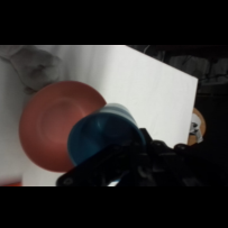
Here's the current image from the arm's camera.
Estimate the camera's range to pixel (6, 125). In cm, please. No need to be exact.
25cm.

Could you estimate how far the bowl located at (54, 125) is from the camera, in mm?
293mm.

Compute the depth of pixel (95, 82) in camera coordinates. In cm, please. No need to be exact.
35cm.

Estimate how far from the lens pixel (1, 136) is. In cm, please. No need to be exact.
25cm.

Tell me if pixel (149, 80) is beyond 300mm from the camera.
Yes.

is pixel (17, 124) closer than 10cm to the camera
No.

